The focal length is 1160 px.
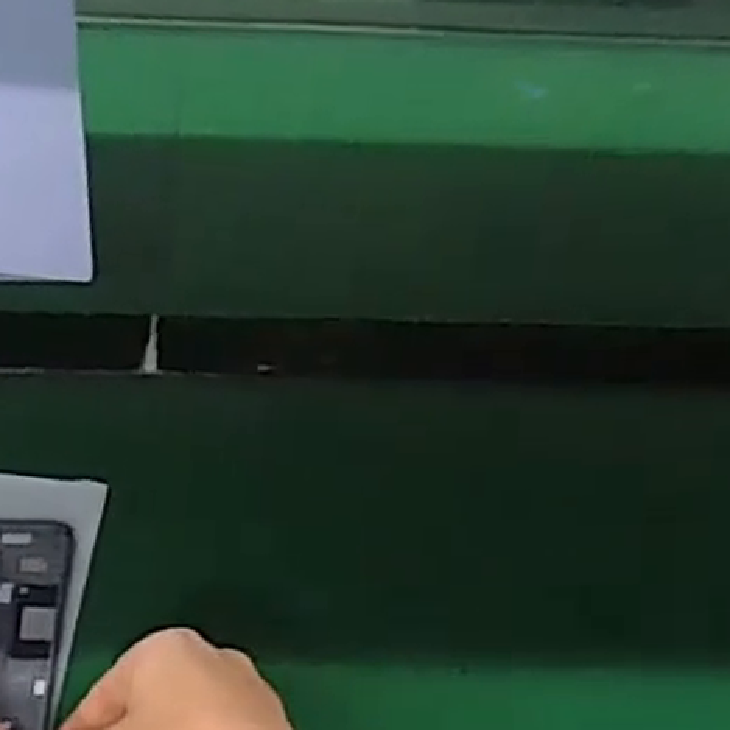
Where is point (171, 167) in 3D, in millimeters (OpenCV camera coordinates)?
(-129, -128, 780)

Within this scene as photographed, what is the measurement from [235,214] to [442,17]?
8.84 inches

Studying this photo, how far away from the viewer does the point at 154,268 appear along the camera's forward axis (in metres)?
0.783

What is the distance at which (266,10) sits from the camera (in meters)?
0.859

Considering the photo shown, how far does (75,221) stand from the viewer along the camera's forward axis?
51.2 centimetres

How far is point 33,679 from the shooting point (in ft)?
1.578

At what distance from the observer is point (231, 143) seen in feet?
2.571

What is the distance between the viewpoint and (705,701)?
24.40 inches

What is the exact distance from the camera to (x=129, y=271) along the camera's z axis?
30.62 inches

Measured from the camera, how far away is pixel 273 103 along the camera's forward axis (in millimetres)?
816

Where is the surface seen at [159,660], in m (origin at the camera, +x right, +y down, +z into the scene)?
(-0.077, 0.111, 0.420)

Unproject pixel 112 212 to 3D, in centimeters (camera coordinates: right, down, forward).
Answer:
(-16.7, -9.8, 77.3)

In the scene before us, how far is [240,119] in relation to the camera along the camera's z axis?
2.619 ft

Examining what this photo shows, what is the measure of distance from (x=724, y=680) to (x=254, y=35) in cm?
53.5

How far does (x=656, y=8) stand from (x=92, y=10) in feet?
1.304

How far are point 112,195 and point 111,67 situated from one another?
90mm
